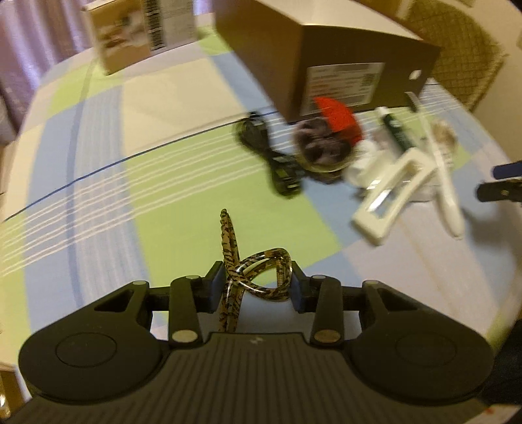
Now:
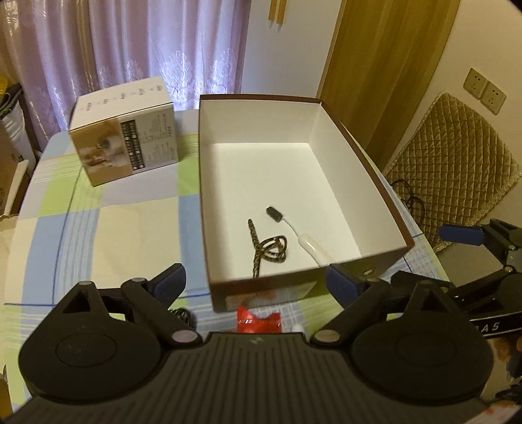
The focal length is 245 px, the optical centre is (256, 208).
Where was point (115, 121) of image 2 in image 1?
out of view
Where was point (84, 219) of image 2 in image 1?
[103, 96]
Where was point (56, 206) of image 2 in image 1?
[66, 103]
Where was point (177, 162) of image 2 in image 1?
[195, 41]
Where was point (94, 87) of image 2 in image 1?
[71, 54]
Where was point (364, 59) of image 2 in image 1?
out of view
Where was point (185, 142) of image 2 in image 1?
[197, 30]
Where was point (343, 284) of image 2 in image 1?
on the gripper
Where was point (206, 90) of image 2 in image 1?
hidden
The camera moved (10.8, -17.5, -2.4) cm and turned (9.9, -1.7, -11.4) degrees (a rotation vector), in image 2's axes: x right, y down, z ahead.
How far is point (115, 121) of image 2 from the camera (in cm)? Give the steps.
Match in image 1: out of view, so can't triangulate
Depth ≈ 31.6 cm
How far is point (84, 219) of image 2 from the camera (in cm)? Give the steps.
Match in image 1: (103, 96)
Lens distortion: too large to triangulate
Depth ≈ 34.1 cm
